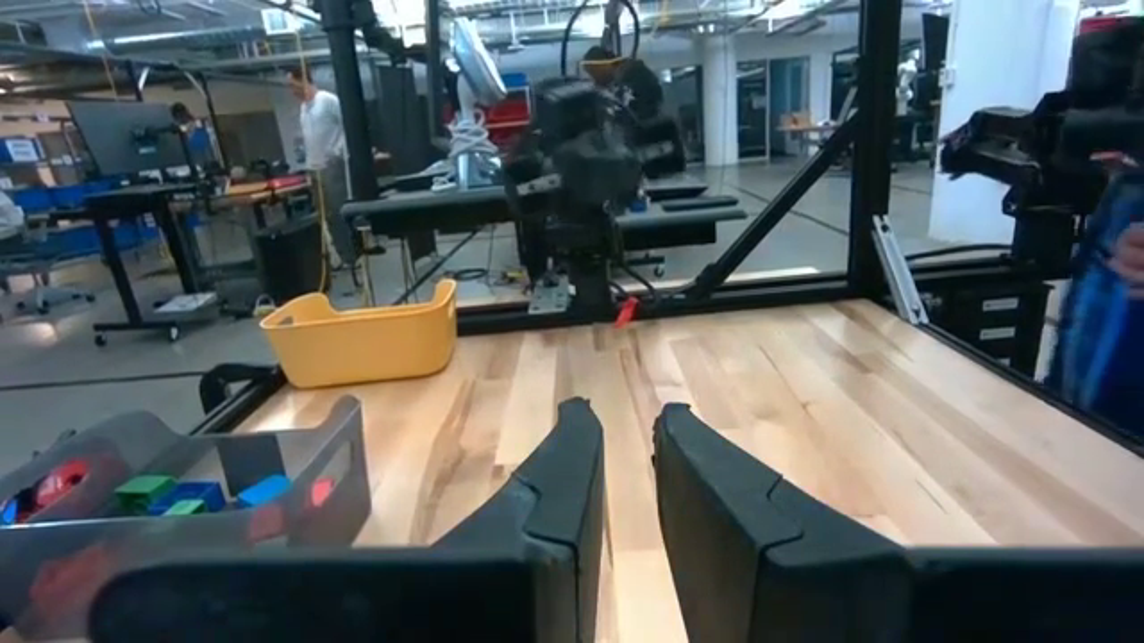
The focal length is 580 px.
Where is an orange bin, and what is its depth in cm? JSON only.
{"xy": [376, 345], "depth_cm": 62.1}
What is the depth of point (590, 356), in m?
0.66
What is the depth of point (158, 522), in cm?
28.6
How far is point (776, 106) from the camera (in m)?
4.86
